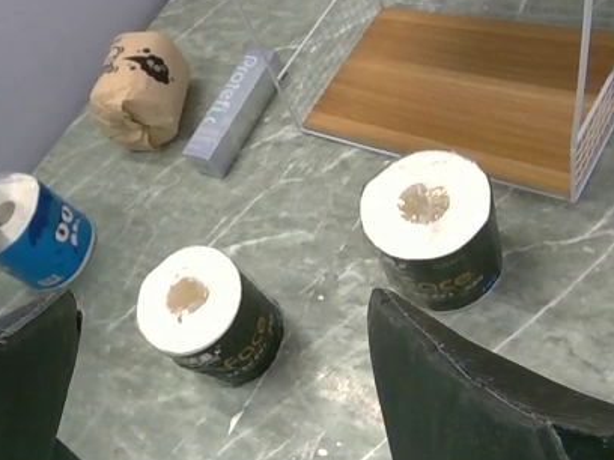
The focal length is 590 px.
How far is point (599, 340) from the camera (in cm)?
44.8
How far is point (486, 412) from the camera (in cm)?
7.5
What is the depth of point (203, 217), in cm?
68.3
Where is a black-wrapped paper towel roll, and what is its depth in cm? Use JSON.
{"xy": [429, 221], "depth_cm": 44.4}
